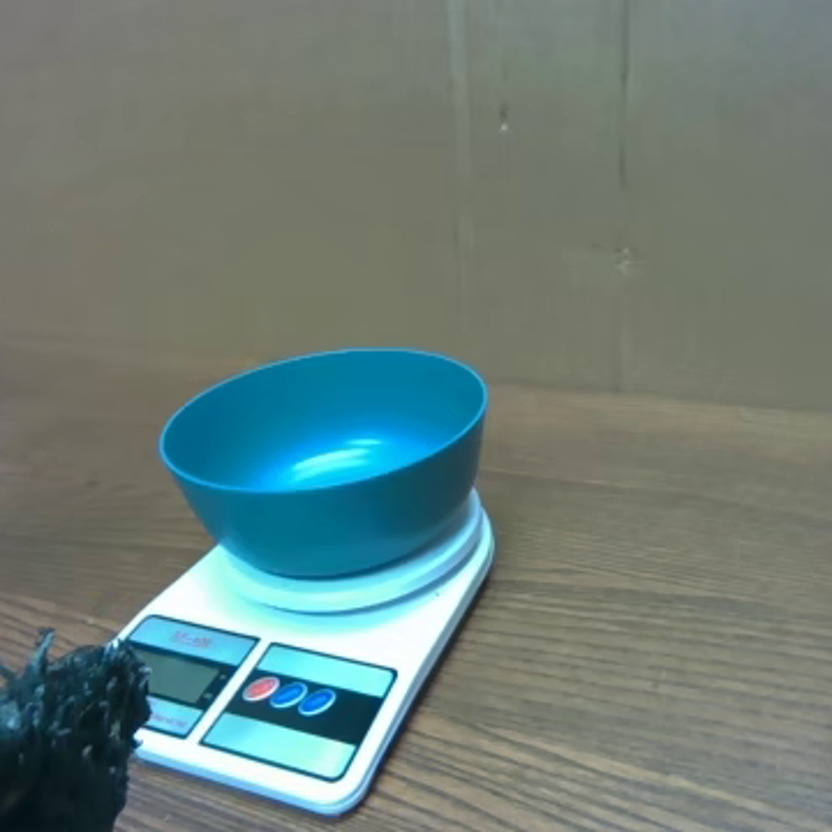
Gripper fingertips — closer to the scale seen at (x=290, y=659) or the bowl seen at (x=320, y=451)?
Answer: the scale
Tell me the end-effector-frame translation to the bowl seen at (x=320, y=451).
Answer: 0.121 m left; 0.143 m down; 0.338 m forward
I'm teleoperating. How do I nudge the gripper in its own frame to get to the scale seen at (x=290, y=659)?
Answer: 0.102 m left; 0.172 m down; 0.190 m forward
